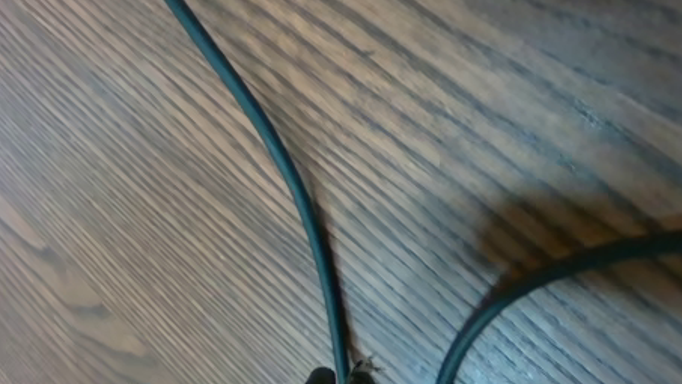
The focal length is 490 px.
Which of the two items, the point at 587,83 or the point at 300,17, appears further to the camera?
the point at 300,17

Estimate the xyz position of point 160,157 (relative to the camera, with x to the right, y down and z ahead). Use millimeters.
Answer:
(-58, -11, 159)

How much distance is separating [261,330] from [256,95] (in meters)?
0.072

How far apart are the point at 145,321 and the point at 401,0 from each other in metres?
0.149

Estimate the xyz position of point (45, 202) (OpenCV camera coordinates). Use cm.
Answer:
(-12.3, 0.5, 20.4)

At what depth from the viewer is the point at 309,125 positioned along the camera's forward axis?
0.126 metres

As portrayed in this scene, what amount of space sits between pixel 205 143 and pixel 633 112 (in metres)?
0.110

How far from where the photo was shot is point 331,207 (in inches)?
5.02

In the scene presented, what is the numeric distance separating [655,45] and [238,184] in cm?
10.5

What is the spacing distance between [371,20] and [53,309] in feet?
0.665

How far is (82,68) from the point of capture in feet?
0.558

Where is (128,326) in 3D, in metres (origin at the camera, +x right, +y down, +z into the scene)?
(-0.085, 0.054, 0.193)

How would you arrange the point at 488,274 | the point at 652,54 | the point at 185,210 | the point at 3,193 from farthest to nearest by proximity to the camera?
the point at 3,193
the point at 185,210
the point at 488,274
the point at 652,54

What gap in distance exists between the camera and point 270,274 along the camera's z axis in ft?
0.474

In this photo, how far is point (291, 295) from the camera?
0.466 ft

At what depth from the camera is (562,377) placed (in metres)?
0.105

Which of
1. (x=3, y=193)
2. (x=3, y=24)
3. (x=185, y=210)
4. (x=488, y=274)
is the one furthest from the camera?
(x=3, y=193)

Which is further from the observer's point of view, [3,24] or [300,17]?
[3,24]

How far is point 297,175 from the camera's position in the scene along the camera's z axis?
0.425 ft

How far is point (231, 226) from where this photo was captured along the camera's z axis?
0.149m

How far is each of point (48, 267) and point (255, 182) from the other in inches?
5.32

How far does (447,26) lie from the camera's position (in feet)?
0.335
